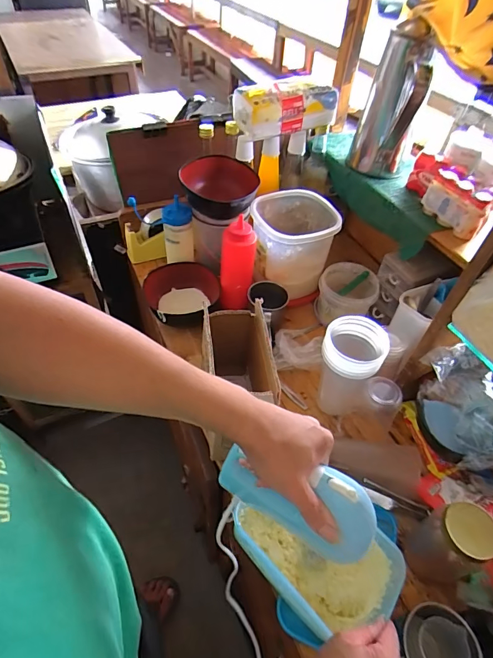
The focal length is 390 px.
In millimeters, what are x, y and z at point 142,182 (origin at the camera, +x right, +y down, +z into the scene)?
(-258, -364, 956)

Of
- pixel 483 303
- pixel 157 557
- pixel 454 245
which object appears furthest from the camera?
pixel 157 557

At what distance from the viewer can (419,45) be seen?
0.673 metres

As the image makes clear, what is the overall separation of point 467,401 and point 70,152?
1.176 m

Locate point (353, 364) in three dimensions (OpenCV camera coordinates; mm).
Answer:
(154, 51, 557)

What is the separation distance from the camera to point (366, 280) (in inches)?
32.17

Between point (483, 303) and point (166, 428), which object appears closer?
point (483, 303)

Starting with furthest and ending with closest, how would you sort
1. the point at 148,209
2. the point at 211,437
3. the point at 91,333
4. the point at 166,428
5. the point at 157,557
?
the point at 166,428 > the point at 157,557 > the point at 148,209 > the point at 211,437 > the point at 91,333

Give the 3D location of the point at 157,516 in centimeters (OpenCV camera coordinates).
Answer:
(-30.3, 64.2, 131.7)

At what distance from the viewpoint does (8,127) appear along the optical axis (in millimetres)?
1088

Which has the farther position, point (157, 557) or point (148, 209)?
point (157, 557)

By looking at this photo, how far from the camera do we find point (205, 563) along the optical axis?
1.237 m

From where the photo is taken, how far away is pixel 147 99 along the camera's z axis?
1.994m

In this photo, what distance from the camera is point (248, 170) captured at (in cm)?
82.4

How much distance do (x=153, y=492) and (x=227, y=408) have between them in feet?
3.874

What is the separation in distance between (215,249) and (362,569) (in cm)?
62.6

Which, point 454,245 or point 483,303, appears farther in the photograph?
point 454,245

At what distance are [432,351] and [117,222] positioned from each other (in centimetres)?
76.0

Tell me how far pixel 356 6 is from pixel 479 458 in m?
0.894

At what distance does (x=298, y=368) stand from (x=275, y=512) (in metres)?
0.338

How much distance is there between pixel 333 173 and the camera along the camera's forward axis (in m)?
0.903

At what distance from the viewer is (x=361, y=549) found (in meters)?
0.396

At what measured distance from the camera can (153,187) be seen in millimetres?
953
